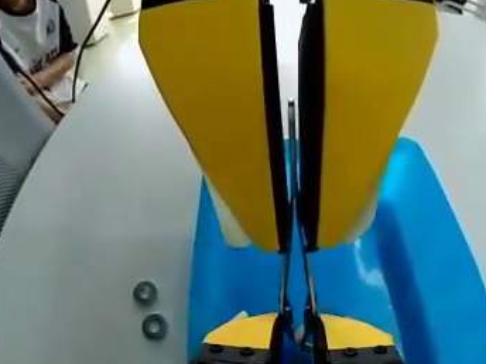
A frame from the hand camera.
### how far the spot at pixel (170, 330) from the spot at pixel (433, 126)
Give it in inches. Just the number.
10.9

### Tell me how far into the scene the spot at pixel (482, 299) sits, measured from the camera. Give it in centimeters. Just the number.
8.5

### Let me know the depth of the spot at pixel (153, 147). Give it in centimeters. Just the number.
25.3

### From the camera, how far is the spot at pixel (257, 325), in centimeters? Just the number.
9.3

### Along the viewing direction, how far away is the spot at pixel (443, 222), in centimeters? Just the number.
11.9

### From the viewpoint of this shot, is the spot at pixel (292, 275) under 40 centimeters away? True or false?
True.

